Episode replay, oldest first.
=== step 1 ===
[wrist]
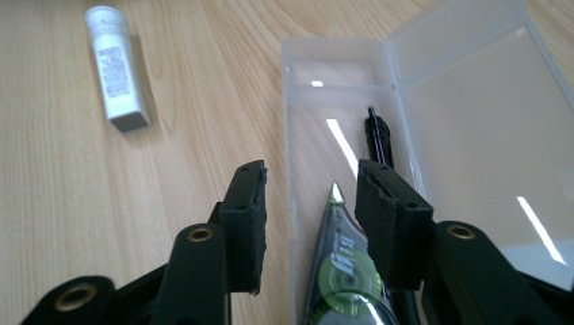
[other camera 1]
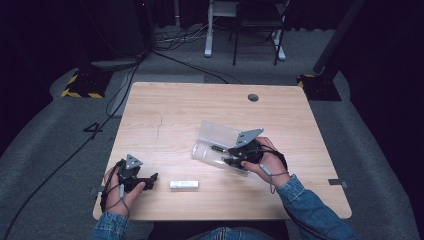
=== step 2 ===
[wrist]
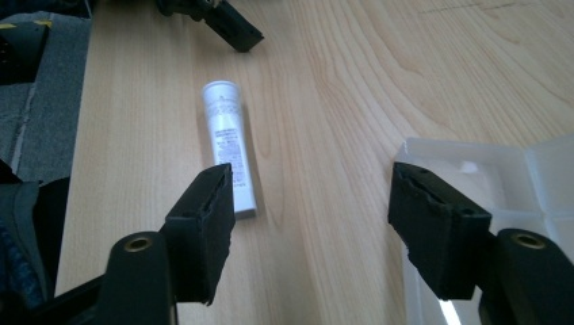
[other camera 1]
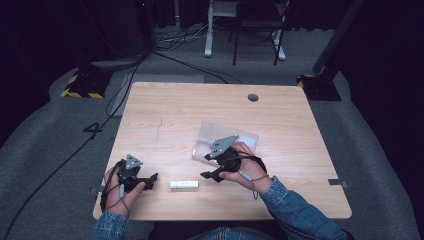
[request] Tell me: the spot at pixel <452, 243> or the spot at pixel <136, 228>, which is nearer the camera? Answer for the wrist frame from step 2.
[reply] the spot at pixel <452, 243>
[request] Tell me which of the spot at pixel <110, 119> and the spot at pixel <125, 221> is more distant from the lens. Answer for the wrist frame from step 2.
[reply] the spot at pixel <110, 119>
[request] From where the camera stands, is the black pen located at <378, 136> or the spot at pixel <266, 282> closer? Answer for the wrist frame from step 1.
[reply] the spot at pixel <266, 282>
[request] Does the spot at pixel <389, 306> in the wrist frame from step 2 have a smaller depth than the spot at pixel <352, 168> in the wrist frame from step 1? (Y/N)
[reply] Y
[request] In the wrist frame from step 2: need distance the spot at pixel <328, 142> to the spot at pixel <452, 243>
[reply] 136 mm
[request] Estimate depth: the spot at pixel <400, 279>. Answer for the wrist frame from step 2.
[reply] 161 mm
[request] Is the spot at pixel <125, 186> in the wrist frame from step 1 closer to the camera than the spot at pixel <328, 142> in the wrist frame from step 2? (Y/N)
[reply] Y
